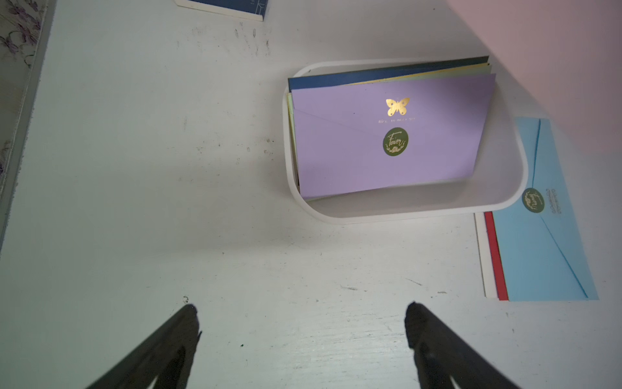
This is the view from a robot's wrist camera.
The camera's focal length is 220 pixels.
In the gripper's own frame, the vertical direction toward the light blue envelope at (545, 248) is down.
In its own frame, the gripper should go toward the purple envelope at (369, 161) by 6.8 cm right and 0.7 cm up.
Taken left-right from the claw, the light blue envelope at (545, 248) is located 29.3 cm right.
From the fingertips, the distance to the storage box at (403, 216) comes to 17.0 cm.
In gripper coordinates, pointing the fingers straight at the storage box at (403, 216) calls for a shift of 10.1 cm right and 3.7 cm down.
